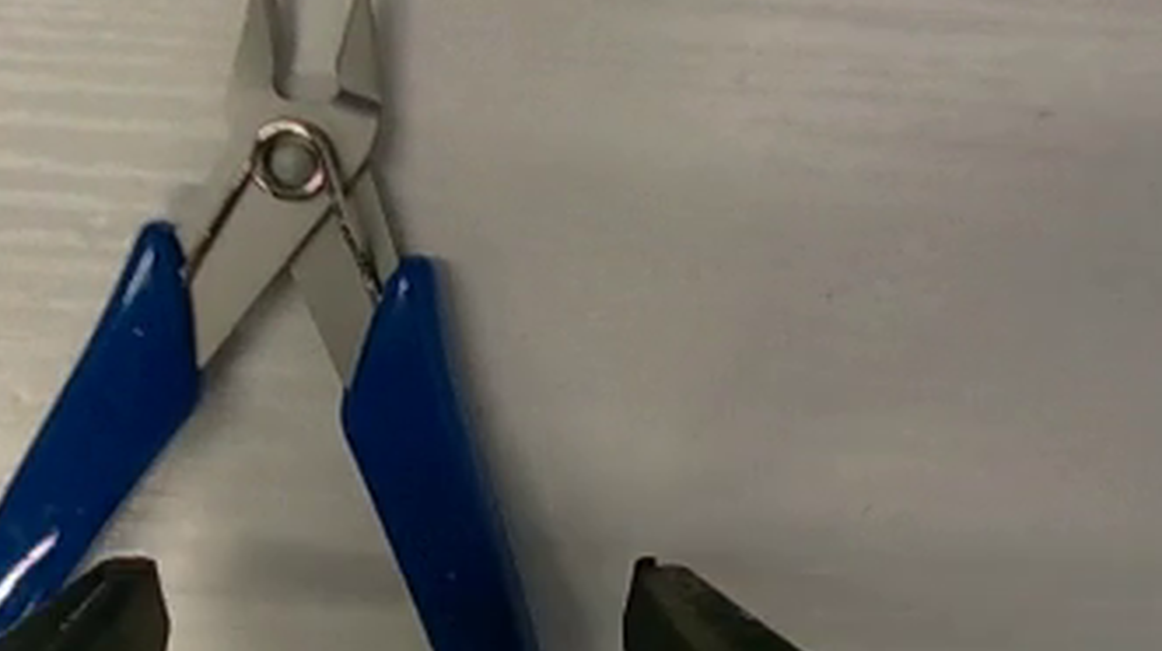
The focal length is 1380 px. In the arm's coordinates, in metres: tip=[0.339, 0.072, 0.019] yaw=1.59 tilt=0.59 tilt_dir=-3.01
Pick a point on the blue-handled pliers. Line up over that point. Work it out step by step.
Blue-handled pliers: at (428, 435)
Where the gripper would land: (393, 568)
Gap right in the image ≈ 0.004 m
Gap up in the image ≈ 0.016 m
Image right, in the arm's axes = (cos(yaw), sin(yaw)) = (cos(1.59), sin(1.59)) = (-0.019, 1.000)
Image up, in the arm's axes = (-sin(yaw), cos(yaw)) = (-1.000, -0.019)
Move = gap right · image right + gap up · image up = 0.004 · (-0.019, 1.000) + 0.016 · (-1.000, -0.019) = (-0.016, 0.004) m
New position = tip + move = (0.339, 0.072) + (-0.016, 0.004) = (0.323, 0.076) m
Length of the move = √((-0.016)² + 0.004²) = 0.016 m
Lined up before the move (within 0.02 m)? 0.016 < 0.02, so yes
